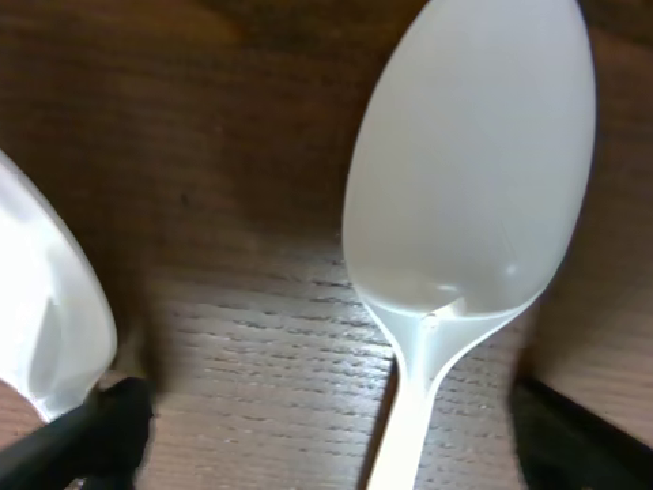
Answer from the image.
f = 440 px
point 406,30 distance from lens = 6.2 centimeters
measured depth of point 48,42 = 6.4 centimeters
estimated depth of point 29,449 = 6.2 centimeters
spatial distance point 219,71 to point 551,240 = 6.0 centimeters
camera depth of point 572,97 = 6.5 centimeters
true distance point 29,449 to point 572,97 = 9.4 centimeters
